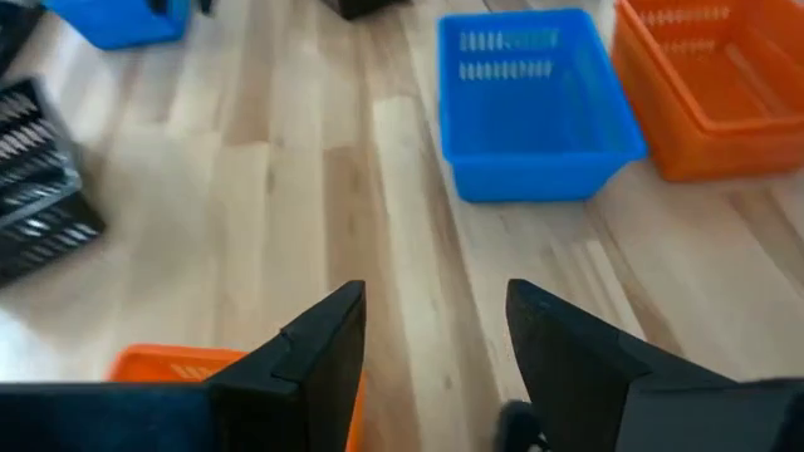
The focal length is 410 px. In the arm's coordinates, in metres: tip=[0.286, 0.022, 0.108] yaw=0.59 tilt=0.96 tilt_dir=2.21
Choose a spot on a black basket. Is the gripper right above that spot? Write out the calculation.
Black basket: pixel (52, 224)
Spot straight below the gripper: (444, 402)
Error right in the image ≈ -0.241 m
Error up in the image ≈ 0.101 m
Image right, in the arm's axes = (cos(yaw), sin(yaw)) = (cos(0.59), sin(0.59)) = (0.831, 0.556)
Image up, in the arm's axes = (-sin(yaw), cos(yaw)) = (-0.556, 0.831)
Move = error right * image right + error up * image up = -0.241 * (0.831, 0.556) + 0.101 * (-0.556, 0.831) = (-0.256, -0.050) m
New position = tip + move = (0.286, 0.022) + (-0.256, -0.050) = (0.030, -0.028) m
Length of the move = sqrt((-0.256)^2 + (-0.050)^2) = 0.261 m
Lined up (within 0.02 m)? 0.261 >= 0.02, so no
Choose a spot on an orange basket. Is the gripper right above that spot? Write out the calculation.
Orange basket: pixel (707, 55)
Spot straight below the gripper: (444, 402)
Error right in the image ≈ 0.234 m
Error up in the image ≈ 0.263 m
Image right, in the arm's axes = (cos(yaw), sin(yaw)) = (cos(0.59), sin(0.59)) = (0.831, 0.556)
Image up, in the arm's axes = (-sin(yaw), cos(yaw)) = (-0.556, 0.831)
Move = error right * image right + error up * image up = 0.234 * (0.831, 0.556) + 0.263 * (-0.556, 0.831) = (0.048, 0.349) m
New position = tip + move = (0.286, 0.022) + (0.048, 0.349) = (0.334, 0.371) m
Length of the move = sqrt(0.048^2 + 0.349^2) = 0.352 m
Lined up (within 0.02 m)? 0.352 >= 0.02, so no
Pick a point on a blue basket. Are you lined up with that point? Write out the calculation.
Blue basket: pixel (540, 129)
Spot straight below the gripper: (444, 402)
Error right in the image ≈ 0.085 m
Error up in the image ≈ 0.193 m
Image right, in the arm's axes = (cos(yaw), sin(yaw)) = (cos(0.59), sin(0.59)) = (0.831, 0.556)
Image up, in the arm's axes = (-sin(yaw), cos(yaw)) = (-0.556, 0.831)
Move = error right * image right + error up * image up = 0.085 * (0.831, 0.556) + 0.193 * (-0.556, 0.831) = (-0.037, 0.208) m
New position = tip + move = (0.286, 0.022) + (-0.037, 0.208) = (0.249, 0.230) m
Length of the move = sqrt((-0.037)^2 + 0.208^2) = 0.211 m
Lined up (within 0.02 m)? 0.211 >= 0.02, so no
